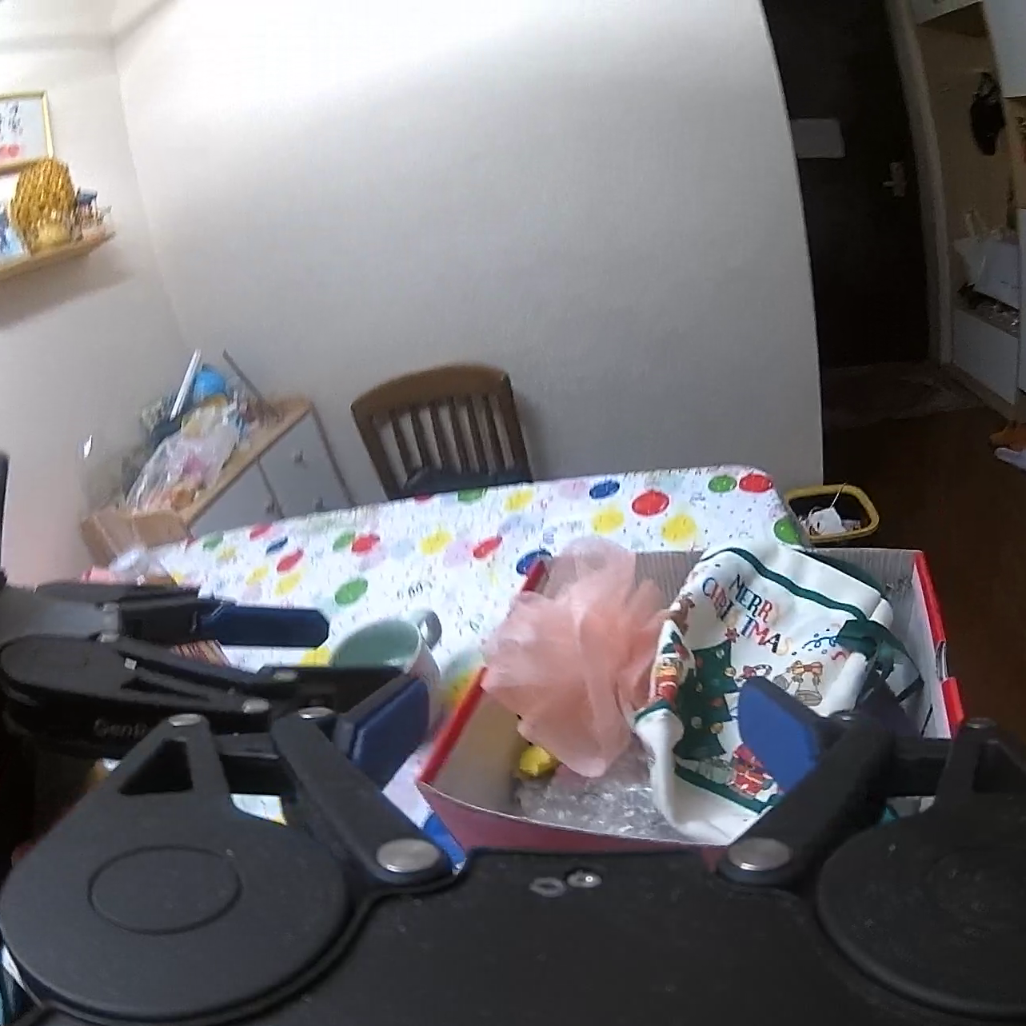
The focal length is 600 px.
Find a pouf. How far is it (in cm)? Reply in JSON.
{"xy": [584, 656], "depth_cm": 29.0}
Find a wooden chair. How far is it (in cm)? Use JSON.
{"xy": [444, 429], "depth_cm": 138.9}
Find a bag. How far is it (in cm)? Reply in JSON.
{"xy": [728, 664], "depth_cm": 30.4}
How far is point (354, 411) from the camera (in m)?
1.337
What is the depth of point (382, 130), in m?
1.015
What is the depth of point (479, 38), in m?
0.902
